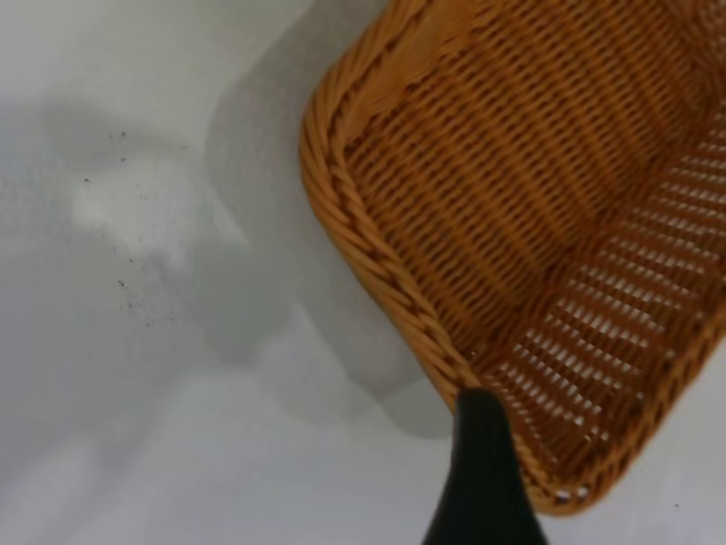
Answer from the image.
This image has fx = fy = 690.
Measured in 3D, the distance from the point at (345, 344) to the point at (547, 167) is 11.7 cm.
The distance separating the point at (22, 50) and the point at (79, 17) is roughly 2.3 cm.
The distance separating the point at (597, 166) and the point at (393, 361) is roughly 12.7 cm.
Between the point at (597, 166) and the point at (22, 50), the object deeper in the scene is the point at (597, 166).
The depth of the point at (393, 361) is 29.7 cm.
